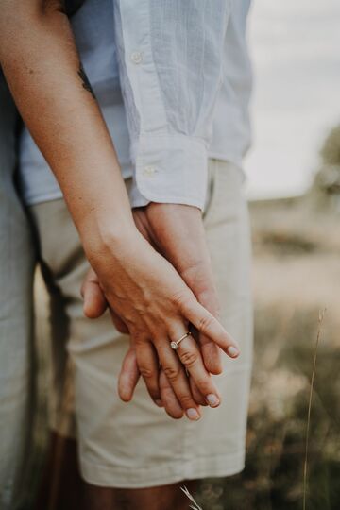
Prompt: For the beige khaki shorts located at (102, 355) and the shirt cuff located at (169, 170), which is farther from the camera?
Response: The beige khaki shorts

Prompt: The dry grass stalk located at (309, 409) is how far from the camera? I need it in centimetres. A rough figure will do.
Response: 76 centimetres

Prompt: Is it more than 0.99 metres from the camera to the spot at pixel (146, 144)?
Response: No

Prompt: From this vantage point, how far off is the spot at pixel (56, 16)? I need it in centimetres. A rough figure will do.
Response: 75 centimetres

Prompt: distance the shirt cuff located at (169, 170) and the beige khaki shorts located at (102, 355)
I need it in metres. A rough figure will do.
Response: 0.24 metres

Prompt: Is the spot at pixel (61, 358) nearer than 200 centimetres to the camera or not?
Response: Yes

